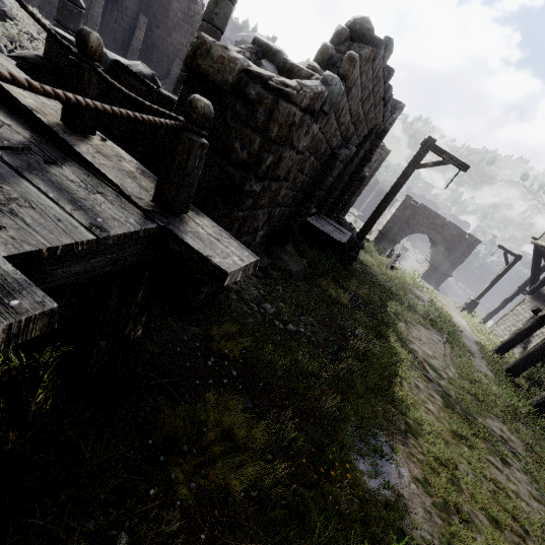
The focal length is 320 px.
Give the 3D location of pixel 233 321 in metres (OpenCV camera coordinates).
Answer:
(-0.62, 0.79, 5.15)

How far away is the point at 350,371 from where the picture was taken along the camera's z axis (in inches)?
221

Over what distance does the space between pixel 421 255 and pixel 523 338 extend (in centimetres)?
5970

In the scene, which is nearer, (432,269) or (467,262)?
(432,269)

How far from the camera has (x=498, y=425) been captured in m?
7.03

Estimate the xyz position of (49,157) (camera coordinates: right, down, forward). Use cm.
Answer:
(-156, -80, 227)

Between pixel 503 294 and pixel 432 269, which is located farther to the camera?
pixel 503 294

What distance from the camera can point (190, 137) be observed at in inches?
86.7

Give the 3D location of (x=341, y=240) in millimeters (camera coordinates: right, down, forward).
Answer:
(2730, -1256, 13115)

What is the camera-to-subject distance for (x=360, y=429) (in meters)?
4.31

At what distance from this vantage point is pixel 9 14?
1028 centimetres

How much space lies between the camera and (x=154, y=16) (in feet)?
78.8

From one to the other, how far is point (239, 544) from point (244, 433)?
882 mm

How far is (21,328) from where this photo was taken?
3.78 ft

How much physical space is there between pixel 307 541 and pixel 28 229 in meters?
3.20

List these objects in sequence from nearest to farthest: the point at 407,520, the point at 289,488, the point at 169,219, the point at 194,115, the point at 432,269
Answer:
the point at 194,115 < the point at 169,219 < the point at 289,488 < the point at 407,520 < the point at 432,269

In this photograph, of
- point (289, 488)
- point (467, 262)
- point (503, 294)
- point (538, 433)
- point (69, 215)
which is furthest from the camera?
point (503, 294)

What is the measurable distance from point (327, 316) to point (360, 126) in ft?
20.5

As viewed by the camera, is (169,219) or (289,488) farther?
(289,488)

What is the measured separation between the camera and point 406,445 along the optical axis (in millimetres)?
4551

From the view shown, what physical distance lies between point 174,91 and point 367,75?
163 inches

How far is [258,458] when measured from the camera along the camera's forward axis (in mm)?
3225

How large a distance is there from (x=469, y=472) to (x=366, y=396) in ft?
6.16
